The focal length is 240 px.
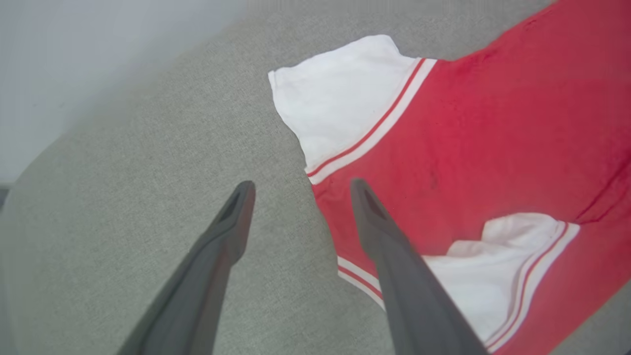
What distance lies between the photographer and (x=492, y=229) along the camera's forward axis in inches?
7.66

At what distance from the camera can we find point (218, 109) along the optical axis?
267 millimetres

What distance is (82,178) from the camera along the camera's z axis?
27.4 cm

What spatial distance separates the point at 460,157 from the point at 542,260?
104 mm

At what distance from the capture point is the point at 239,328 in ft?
0.672

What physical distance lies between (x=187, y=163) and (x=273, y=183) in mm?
99

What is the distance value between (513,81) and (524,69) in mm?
19

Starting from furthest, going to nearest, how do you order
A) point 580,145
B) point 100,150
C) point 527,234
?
1. point 100,150
2. point 580,145
3. point 527,234

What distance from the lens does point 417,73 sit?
0.237 metres

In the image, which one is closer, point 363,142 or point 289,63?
point 363,142

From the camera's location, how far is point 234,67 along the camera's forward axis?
28.3cm

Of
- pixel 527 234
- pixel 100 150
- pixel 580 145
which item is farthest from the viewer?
pixel 100 150

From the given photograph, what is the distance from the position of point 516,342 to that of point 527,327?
1.5 cm

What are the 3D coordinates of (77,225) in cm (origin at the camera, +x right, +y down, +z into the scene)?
(-26.8, 6.2, 25.6)

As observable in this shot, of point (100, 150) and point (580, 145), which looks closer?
point (580, 145)

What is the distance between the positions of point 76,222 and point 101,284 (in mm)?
80

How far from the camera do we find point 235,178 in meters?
0.240

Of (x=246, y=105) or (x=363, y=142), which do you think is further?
(x=246, y=105)

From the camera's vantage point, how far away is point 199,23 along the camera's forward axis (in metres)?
0.447

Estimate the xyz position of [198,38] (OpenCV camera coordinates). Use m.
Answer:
(-0.229, -0.260, 0.464)

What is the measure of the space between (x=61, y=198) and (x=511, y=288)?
468 mm

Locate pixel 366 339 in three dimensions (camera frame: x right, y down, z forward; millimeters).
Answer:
(42, 140, 195)

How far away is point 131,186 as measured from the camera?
0.257 metres
